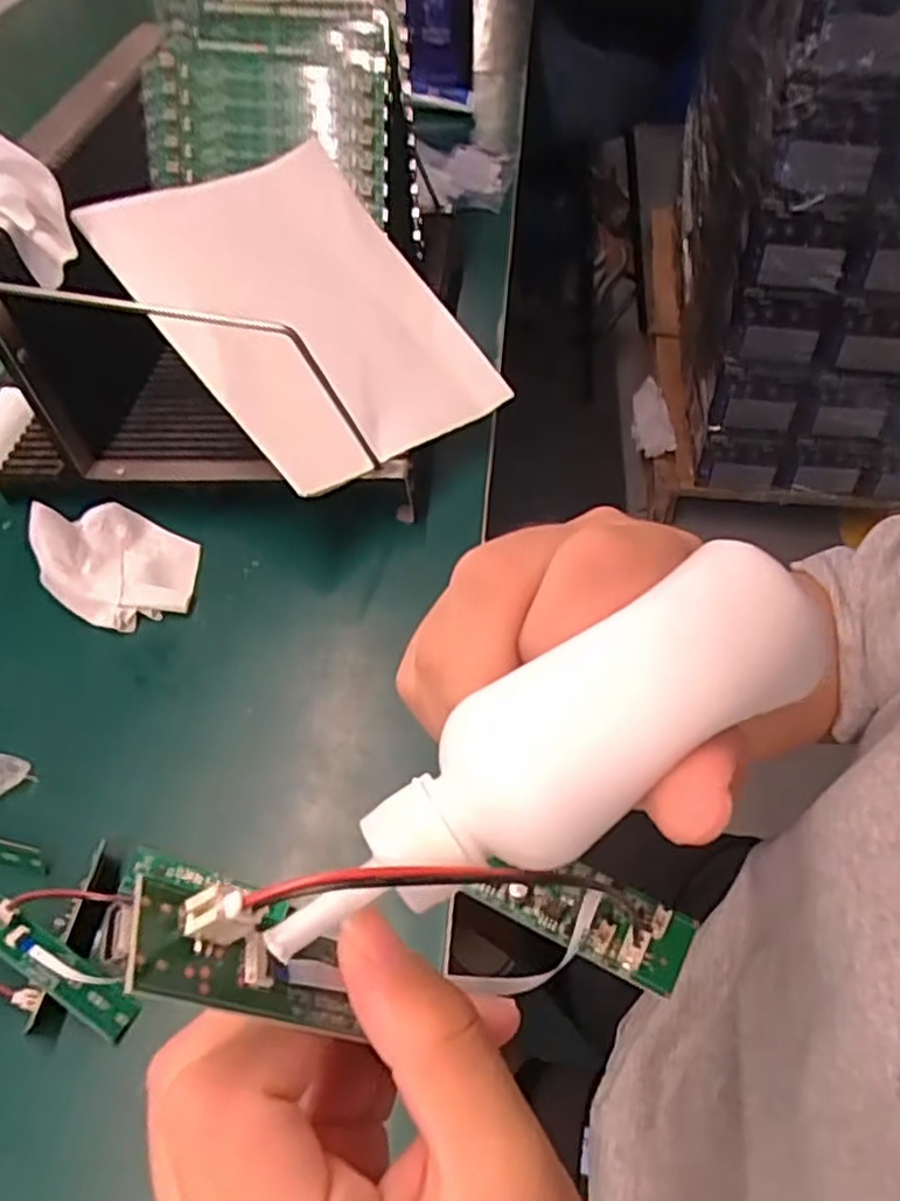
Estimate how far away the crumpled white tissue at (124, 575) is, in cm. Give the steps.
Edges: (30, 549), (201, 549)
Real size ≈ 10.6 cm
Size in pixels = 201 − 30 = 171 px
Focal length ≈ 770 px
Depth = focal length × real size ÷ size in pixels = 770 × 10.6 ÷ 171 = 47.7 cm
